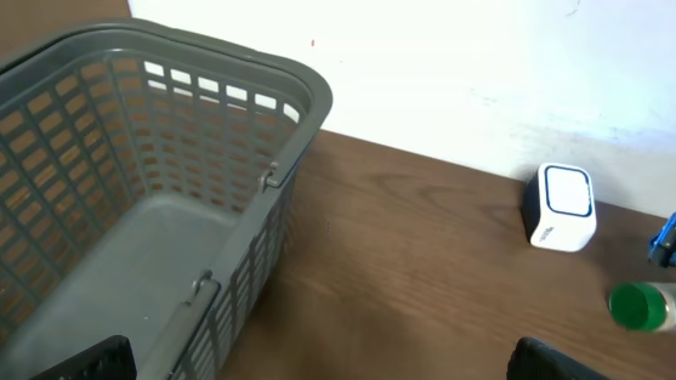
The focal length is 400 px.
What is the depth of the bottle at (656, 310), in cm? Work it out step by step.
True size: about 6.0 cm
Opposite edges: (656, 283), (656, 330)
Size in pixels = 330 - 283 = 47 px
Depth = focal length * true size / size in pixels = 400 * 6.0 / 47 = 51.1 cm
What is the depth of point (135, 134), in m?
0.523
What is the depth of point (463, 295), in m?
0.572
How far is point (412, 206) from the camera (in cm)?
67.3
